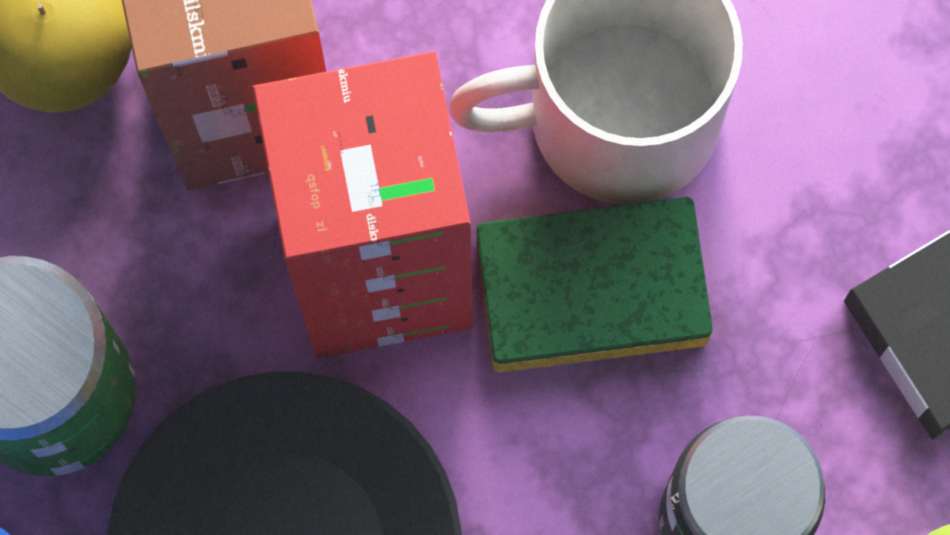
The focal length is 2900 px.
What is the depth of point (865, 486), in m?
1.240
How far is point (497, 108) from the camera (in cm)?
127.5
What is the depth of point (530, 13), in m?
1.284
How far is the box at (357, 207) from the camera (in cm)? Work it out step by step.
Real span: about 6.8 cm
Opposite edges: (278, 223), (463, 187)
Span in the image = sqrt((463 - 278)^2 + (223 - 187)^2) = 188 px
Distance = focal length * real span / span in the image = 2900 * 6.8 / 188 = 104.9 cm
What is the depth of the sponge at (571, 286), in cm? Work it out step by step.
Real span: about 9.4 cm
Opposite edges: (484, 298), (703, 270)
Span in the image = sqrt((703 - 484)^2 + (298 - 270)^2) = 221 px
Distance = focal length * real span / span in the image = 2900 * 9.4 / 221 = 123.3 cm
